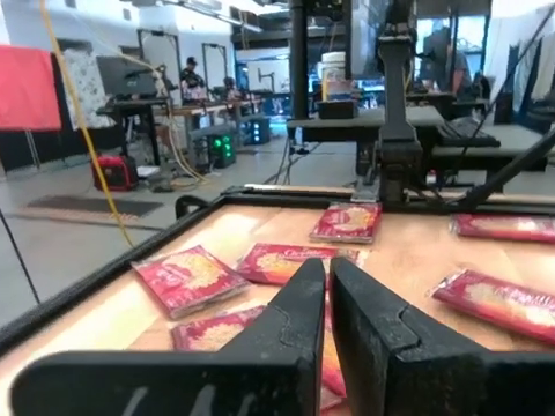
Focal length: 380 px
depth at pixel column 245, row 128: 580.3 centimeters
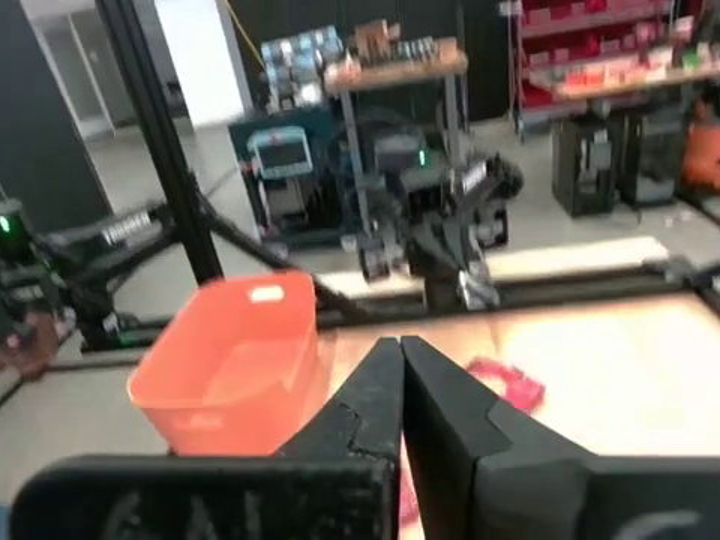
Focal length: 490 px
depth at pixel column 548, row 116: 376.4 centimeters
